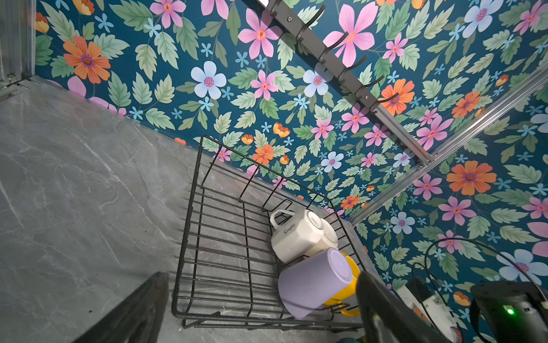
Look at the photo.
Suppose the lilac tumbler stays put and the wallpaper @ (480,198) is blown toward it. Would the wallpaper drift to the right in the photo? No.
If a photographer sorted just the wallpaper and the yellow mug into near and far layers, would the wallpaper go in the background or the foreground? The background.
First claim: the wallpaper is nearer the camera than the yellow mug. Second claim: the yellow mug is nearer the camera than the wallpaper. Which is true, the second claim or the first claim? The second claim.
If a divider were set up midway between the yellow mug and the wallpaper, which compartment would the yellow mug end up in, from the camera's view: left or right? Left.
